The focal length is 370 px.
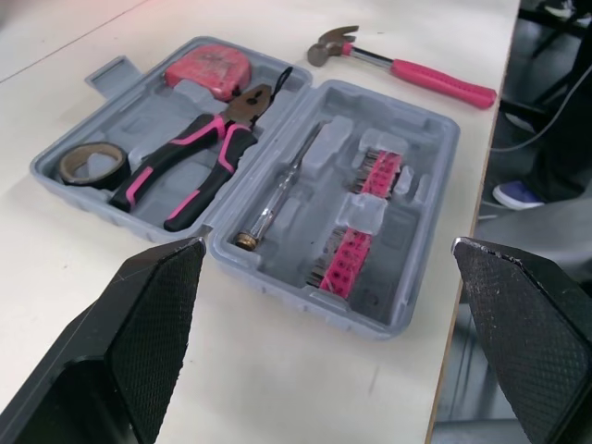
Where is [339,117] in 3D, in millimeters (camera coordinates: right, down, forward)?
(35, -82, 290)

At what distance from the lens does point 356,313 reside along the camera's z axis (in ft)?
0.62

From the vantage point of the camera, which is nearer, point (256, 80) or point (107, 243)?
point (107, 243)

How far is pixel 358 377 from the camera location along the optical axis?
19.0 centimetres

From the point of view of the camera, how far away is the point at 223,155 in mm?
253

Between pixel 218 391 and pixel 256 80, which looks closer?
pixel 218 391

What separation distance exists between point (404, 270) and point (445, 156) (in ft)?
0.35

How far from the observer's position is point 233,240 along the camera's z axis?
21.8cm

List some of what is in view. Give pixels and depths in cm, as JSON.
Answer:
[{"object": "thin screwdriver", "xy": [269, 212], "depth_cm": 23.6}]

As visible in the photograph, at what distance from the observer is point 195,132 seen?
264 mm

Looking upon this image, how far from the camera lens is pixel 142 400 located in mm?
66

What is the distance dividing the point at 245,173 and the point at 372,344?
0.435 ft

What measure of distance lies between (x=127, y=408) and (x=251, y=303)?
145mm

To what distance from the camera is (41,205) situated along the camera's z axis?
0.747 feet

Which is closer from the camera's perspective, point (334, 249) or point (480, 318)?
point (480, 318)

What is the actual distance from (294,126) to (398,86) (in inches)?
5.48

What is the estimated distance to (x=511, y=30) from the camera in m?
0.45

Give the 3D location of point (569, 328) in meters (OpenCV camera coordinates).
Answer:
(0.046, 0.018, 0.061)
